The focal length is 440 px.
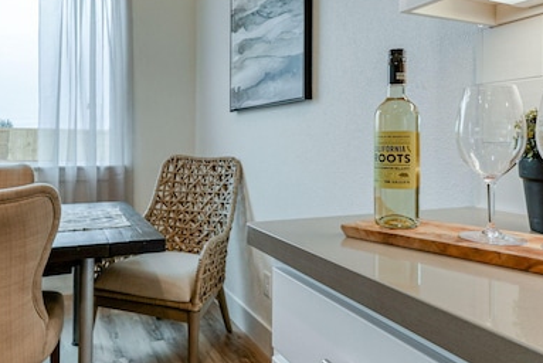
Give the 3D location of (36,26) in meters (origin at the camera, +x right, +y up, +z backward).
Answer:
(-1.62, 1.07, -2.82)

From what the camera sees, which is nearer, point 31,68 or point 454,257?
point 454,257

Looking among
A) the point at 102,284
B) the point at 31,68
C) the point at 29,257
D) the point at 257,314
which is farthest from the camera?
the point at 31,68

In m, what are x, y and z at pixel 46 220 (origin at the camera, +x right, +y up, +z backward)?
(-0.65, -0.11, -1.23)

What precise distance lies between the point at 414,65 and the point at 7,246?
1263 millimetres

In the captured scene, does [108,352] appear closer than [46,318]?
No

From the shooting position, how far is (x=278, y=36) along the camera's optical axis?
1.99 meters

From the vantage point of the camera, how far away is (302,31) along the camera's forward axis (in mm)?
1791

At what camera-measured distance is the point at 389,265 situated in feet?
2.13

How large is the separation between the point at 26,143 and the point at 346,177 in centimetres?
229

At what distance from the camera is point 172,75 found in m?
3.19

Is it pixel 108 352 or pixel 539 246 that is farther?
pixel 108 352

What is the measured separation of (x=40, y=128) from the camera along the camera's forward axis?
2.76m

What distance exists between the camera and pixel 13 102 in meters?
2.80

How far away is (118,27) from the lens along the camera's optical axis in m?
2.88

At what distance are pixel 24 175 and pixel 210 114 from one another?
124cm

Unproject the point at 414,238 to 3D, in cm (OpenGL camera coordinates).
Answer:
(24, -9, -75)

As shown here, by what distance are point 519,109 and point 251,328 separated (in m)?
1.92

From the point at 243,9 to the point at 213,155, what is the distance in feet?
3.33

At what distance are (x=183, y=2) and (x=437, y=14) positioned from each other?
268cm

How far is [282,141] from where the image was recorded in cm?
204

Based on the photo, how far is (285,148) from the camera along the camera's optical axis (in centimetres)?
202

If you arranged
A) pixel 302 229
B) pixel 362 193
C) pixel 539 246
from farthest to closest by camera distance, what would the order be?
pixel 362 193 > pixel 302 229 > pixel 539 246
